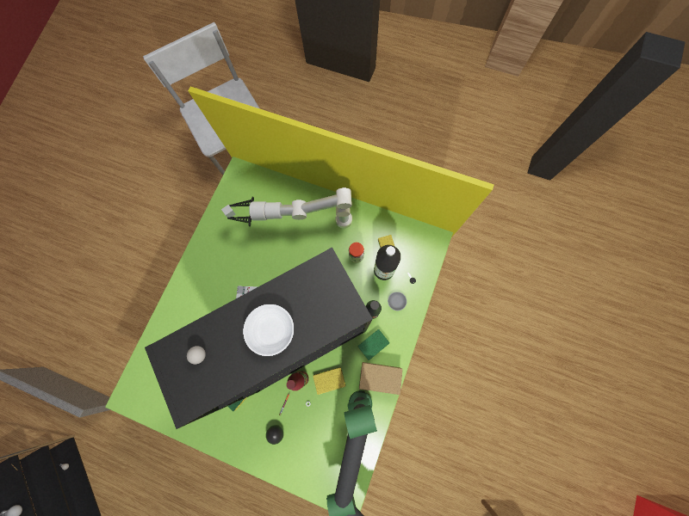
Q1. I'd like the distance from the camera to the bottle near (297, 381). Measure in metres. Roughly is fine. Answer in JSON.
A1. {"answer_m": 1.2}

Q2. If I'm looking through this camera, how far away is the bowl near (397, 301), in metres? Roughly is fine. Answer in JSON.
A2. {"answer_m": 1.5}

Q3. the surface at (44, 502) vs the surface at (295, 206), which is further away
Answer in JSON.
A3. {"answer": "surface at (44, 502)"}

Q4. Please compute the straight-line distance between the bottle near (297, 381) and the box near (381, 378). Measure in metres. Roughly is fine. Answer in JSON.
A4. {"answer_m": 0.3}

